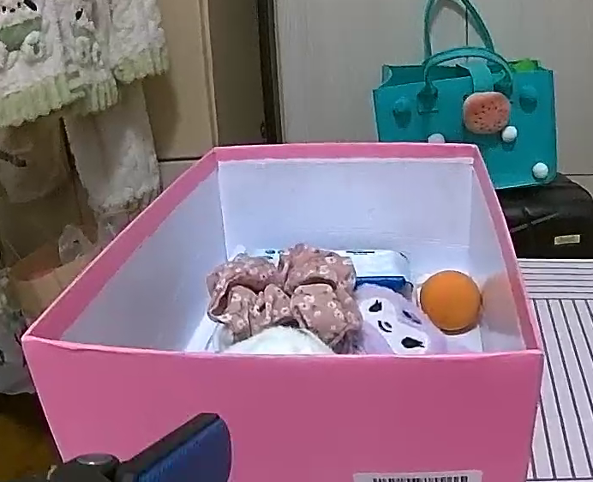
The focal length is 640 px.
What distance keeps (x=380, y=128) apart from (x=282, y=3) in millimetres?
331

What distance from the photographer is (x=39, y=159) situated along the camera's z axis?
1.38 meters

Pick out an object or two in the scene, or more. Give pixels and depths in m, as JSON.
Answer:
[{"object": "blue-and-white packet", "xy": [380, 267], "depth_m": 0.442}, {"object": "pink floral scrunchie", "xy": [284, 291], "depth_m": 0.354}, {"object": "orange ball", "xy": [452, 301], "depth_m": 0.415}, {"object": "pink open box", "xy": [284, 419], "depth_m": 0.230}, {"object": "teal felt bag", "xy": [464, 119], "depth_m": 0.979}]

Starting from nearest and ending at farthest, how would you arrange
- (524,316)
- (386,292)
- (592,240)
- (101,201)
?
1. (524,316)
2. (386,292)
3. (592,240)
4. (101,201)

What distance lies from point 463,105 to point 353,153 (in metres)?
0.55

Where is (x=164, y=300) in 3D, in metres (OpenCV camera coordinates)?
(-0.084, 0.036, 0.397)

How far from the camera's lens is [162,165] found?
4.625 ft

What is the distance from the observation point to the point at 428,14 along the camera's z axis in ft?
3.62

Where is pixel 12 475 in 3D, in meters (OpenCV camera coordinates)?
(-0.652, 0.496, 1.260)

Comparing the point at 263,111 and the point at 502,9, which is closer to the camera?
the point at 502,9

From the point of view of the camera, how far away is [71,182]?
1412 millimetres

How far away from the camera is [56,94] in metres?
0.99

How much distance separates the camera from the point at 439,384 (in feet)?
0.70

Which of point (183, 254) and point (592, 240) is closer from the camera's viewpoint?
point (183, 254)

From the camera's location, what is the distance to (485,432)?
0.723ft

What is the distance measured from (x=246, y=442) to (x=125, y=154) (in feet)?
3.78

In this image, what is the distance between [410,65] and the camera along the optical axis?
1.11 meters

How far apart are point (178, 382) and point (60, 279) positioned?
3.161 ft
